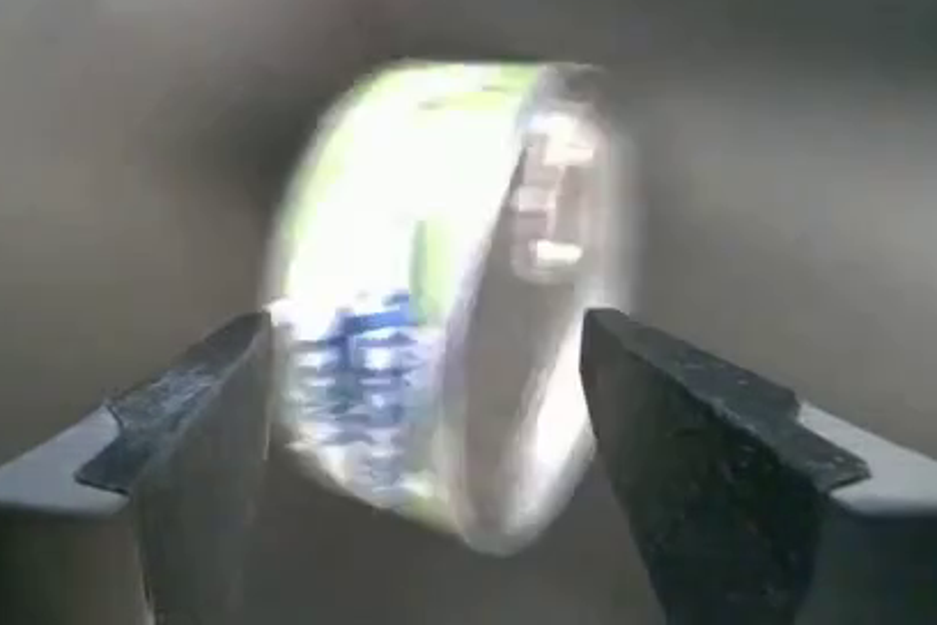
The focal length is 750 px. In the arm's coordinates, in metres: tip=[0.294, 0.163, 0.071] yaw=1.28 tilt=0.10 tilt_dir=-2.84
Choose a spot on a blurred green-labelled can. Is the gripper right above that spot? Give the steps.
Blurred green-labelled can: pixel (448, 315)
Going straight down, the gripper lands at: (438, 315)
Error right in the image: about 0.002 m
Error up in the image: about 0.000 m
Image right, in the arm's axes = (cos(yaw), sin(yaw)) = (cos(1.28), sin(1.28)) = (0.287, 0.958)
Image up, in the arm's axes = (-sin(yaw), cos(yaw)) = (-0.958, 0.287)
Move = error right * image right + error up * image up = 0.002 * (0.287, 0.958) + 0.000 * (-0.958, 0.287) = (0.001, 0.002) m
Goal = tip + move = (0.294, 0.163) + (0.001, 0.002) = (0.295, 0.165) m
Length of the move = sqrt(0.001^2 + 0.002^2) = 0.002 m
Lined up (within 0.02 m)? 0.002 < 0.02, so yes
